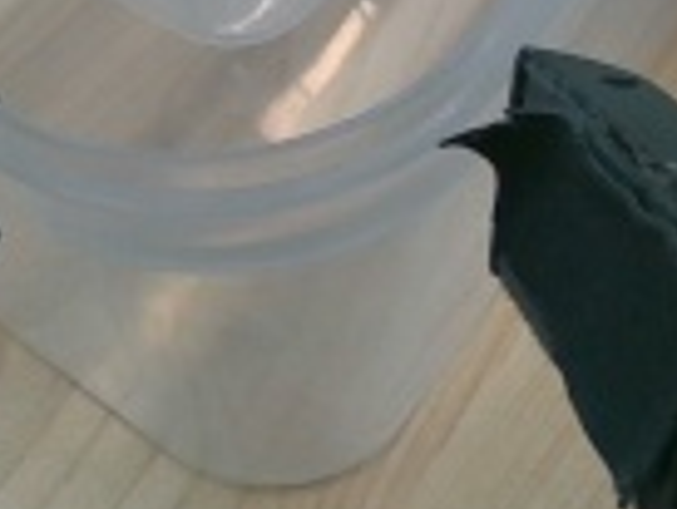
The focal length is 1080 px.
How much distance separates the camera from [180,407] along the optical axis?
17.7 centimetres

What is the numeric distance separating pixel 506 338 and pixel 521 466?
0.02 metres

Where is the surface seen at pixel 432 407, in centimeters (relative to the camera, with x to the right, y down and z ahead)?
(1.5, 2.6, 19.5)

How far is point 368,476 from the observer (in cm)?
18.8

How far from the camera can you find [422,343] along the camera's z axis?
0.599 feet

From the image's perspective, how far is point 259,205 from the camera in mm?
105

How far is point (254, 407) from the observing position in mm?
171

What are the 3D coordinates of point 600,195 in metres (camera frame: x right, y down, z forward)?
(0.021, -0.005, 0.093)

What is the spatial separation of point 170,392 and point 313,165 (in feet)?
0.27

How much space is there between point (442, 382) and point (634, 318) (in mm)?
108

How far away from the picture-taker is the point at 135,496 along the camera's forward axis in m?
0.19

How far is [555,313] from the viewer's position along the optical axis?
0.10m

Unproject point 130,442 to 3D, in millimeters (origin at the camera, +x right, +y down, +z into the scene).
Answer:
(-37, 33, 191)

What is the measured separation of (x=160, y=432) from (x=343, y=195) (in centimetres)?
9.5

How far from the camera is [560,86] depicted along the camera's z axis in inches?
4.00

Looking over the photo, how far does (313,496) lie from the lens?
18.7 cm

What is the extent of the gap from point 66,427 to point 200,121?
0.07 meters
